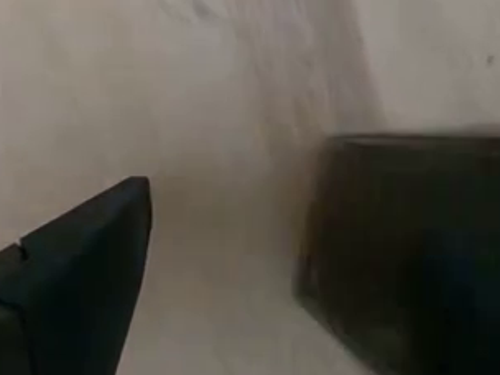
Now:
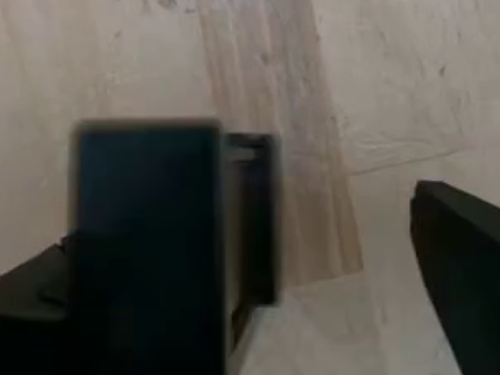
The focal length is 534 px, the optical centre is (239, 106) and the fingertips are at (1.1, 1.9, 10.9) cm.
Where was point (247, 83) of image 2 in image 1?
[290, 86]
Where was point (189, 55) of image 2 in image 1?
[229, 63]
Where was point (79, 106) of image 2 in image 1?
[124, 119]
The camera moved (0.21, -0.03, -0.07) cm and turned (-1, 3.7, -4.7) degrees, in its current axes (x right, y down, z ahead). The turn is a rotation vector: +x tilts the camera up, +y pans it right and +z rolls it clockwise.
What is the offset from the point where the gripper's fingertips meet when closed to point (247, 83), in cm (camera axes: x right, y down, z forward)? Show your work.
Match in image 1: (290, 86)
Lens distortion: small
With the camera's turn undone = (290, 86) rotated by (1, -3.7, 4.7) degrees = (257, 80)
Parallax in x = 257 - 247 = 10 px
Pixels from centre = 257 - 239 = 18 px
Depth = (focal length · move right - pixels from centre · move ahead) / parallax = (534 · 0.21 - 18 · (-0.07)) / 10 = (112.14 - (-1.26)) / 10 = 113.4 / 10 = 11.3 cm
Right of the camera = (x - centre x) · depth / focal length = (247 - 239) · 11.3 / 534 = 0.2 cm
Down from the camera = (y - centre y) · depth / focal length = (83 - 106) · 11.3 / 534 = -0.5 cm
Offset = (right, down, depth) - fingertips = (0.2, -0.5, 11.3) - (1.1, 1.9, 10.9) = (-0.9, -2.4, 0.4) cm
Between the fingers? no
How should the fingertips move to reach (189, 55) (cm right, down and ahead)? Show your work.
Match in image 1: (229, 63)
Lens distortion: small
With the camera's turn undone = (229, 63) rotated by (1, -3.7, 4.7) degrees = (198, 51)
Parallax in x = 198 - 189 = 9 px, too small to triangulate
Depth by eye ≈ 11.6 cm
Right of the camera = (x - centre x) · depth / focal length = (189 - 239) · 11.6 / 534 = -1.1 cm
Down from the camera = (y - centre y) · depth / focal length = (55 - 106) · 11.6 / 534 = -1.1 cm
Offset = (right, down, depth) - fingertips = (-1.1, -1.1, 11.6) - (1.1, 1.9, 10.9) = (-2.2, -3.0, 0.7) cm
Between the fingers? no
